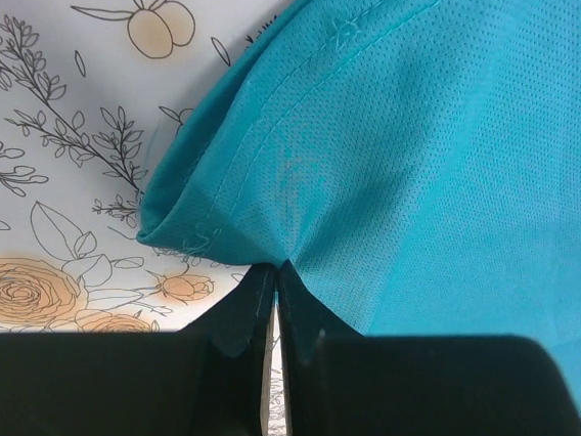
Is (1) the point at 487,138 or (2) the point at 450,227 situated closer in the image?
(1) the point at 487,138

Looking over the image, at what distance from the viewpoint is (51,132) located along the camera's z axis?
99mm

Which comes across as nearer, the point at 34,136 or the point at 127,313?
the point at 34,136

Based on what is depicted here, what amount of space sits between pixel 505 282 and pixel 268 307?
142 millimetres

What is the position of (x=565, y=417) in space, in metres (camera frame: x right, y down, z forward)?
(0.020, 0.015, 0.030)

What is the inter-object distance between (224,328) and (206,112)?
54 mm

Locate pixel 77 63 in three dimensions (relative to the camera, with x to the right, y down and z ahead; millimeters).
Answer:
(-49, -35, 89)

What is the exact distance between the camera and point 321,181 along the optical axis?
0.125m

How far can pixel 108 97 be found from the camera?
0.315ft

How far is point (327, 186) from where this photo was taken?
12.7cm

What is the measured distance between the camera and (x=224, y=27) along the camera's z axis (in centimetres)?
9.0

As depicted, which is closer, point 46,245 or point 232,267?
point 46,245

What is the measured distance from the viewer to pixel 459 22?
0.097m

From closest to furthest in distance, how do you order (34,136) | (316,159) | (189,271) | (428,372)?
(428,372) → (34,136) → (316,159) → (189,271)

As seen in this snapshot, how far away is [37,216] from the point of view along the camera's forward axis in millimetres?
115

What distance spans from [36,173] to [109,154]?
21mm

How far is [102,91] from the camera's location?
0.095 metres

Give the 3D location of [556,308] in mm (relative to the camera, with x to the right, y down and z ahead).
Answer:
(142, 48, 216)

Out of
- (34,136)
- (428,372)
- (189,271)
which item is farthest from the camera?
(189,271)

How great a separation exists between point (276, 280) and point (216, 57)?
0.215 ft

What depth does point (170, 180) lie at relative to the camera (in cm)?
11.3

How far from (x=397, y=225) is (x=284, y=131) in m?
0.053
